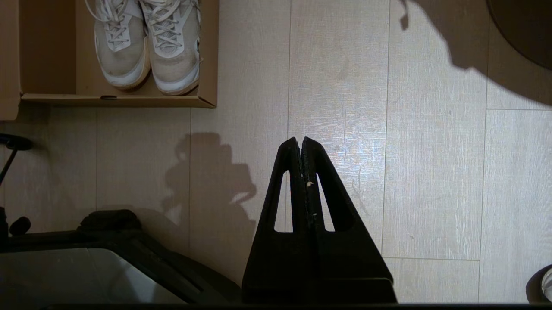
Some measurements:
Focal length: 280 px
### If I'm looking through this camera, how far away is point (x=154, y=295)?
around 0.352 meters

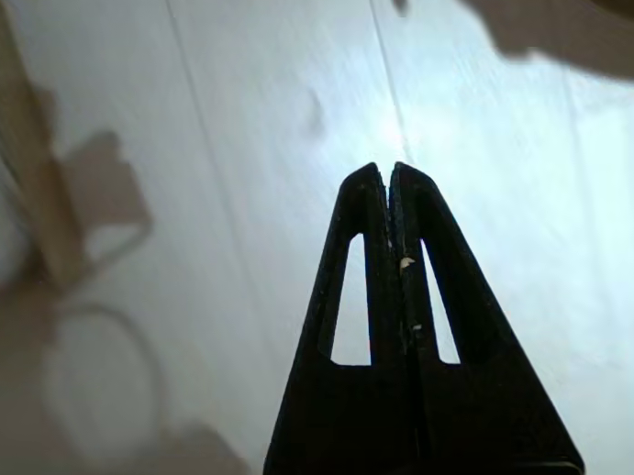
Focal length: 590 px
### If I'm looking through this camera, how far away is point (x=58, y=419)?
around 0.651 meters

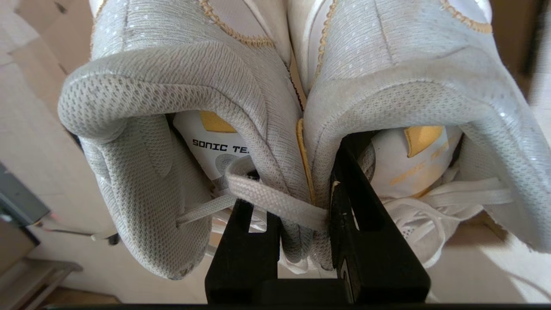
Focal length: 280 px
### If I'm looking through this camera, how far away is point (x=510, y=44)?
around 0.297 meters

